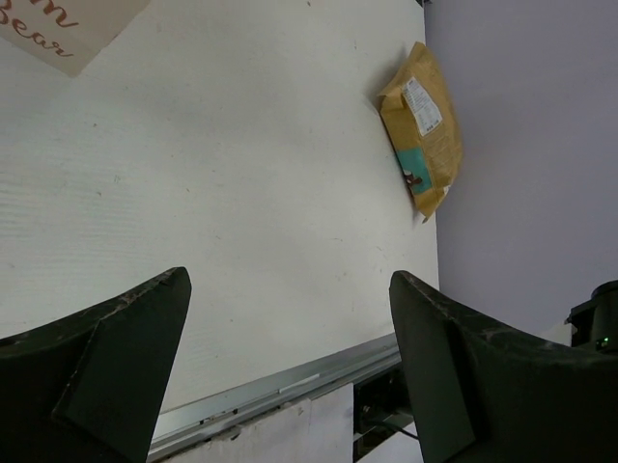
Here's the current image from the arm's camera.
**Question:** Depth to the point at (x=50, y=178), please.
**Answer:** 28 centimetres.

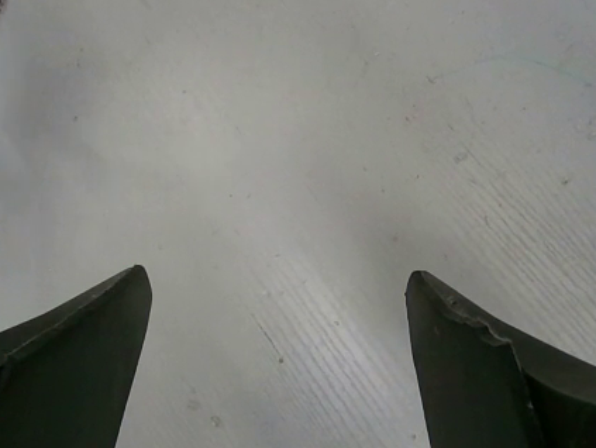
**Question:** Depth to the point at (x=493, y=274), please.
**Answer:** 25 centimetres.

